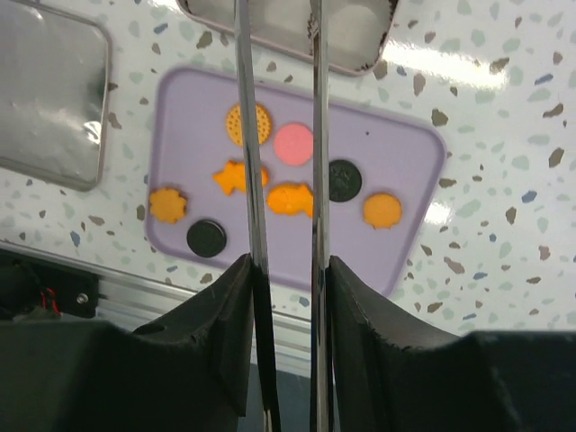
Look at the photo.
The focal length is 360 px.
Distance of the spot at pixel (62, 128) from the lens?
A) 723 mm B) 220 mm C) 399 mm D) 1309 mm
C
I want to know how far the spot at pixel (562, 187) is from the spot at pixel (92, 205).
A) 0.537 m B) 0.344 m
A
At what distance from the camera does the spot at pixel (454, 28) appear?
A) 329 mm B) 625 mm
A
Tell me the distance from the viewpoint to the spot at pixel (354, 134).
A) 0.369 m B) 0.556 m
A
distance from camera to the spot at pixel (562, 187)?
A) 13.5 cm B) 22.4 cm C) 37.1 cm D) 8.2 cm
C
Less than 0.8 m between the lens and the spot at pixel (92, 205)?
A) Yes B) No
A
